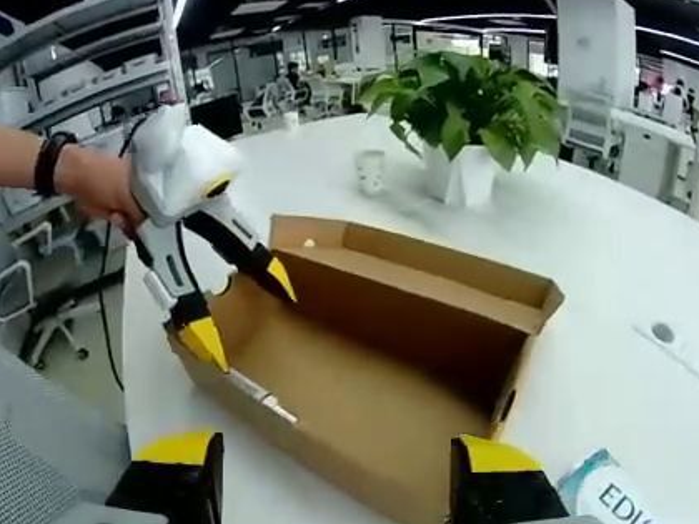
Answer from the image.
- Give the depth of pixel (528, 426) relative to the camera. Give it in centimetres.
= 26.3
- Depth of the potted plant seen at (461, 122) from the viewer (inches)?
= 19.6
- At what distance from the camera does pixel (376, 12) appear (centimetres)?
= 495.2
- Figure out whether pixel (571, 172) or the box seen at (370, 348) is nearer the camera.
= box seen at (370, 348)
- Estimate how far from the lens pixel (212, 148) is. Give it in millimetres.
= 229
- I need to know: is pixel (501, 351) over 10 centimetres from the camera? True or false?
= True
